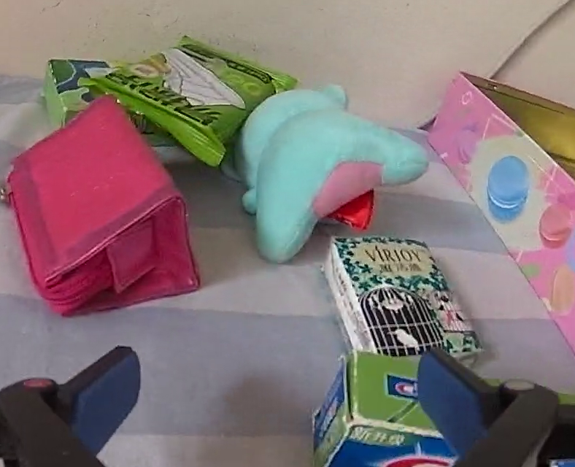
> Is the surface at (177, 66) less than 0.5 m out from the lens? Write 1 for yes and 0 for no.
1
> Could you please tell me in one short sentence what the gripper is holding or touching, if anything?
The gripper does not appear to be holding anything, as its two fingers are apart with no object gripped between them.
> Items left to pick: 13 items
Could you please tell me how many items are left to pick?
13 items
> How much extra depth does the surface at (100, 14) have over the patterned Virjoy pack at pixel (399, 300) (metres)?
about 0.121 m
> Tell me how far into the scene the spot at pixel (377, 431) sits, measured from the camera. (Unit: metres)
about 0.160 m
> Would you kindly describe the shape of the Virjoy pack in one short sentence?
The Virjoy pack is a small, flat rectangular block.
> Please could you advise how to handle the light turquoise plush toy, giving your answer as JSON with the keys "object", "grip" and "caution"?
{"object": "light turquoise plush toy", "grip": "close gently around the thick part of its body", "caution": "it looks soft, so expect it to squash, and avoid dragging the items beside it"}
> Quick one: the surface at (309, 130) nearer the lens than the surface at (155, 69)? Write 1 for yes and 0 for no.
1
